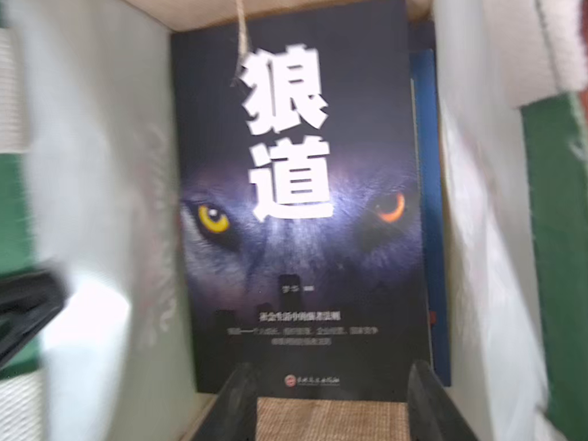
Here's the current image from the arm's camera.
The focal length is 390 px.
If the dark book at x=297, y=197 were pushed straight away from the blue book at x=429, y=212, which way would it move from the camera's view, left or right?
[a] left
[b] right

[a] left

To nest the dark book at x=297, y=197 onto the blue book at x=429, y=212, which horizontal direction must the dark book at x=297, y=197 move as the camera sees it: left or right?
[a] left
[b] right

[b] right

